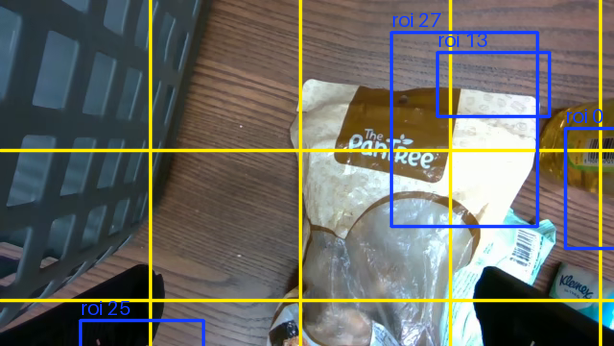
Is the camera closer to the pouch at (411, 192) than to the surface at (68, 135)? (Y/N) N
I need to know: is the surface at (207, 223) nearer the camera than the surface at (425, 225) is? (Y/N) N
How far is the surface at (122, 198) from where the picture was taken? 177 mm
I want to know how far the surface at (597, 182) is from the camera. 191 mm
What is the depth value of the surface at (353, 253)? 195 mm
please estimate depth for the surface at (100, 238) 167 mm
